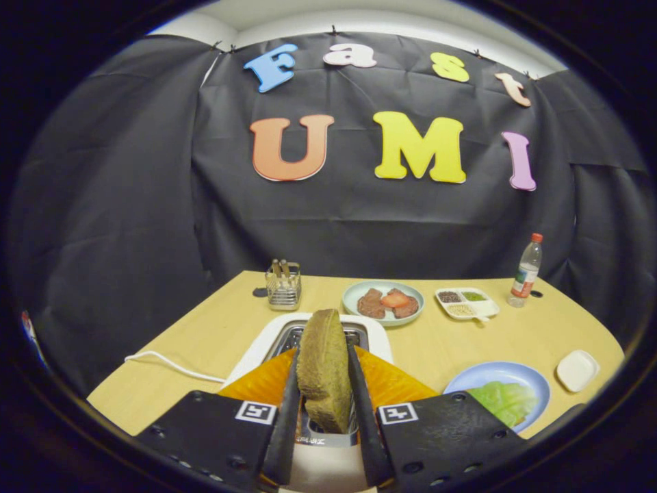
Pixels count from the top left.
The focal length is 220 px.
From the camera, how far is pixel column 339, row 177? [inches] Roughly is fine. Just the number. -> 29
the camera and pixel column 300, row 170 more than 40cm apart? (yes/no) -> yes
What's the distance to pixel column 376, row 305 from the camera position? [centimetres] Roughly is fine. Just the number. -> 50
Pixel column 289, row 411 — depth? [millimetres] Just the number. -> 60
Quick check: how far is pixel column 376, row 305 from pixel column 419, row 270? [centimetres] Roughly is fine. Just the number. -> 36
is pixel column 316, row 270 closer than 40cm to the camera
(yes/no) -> no
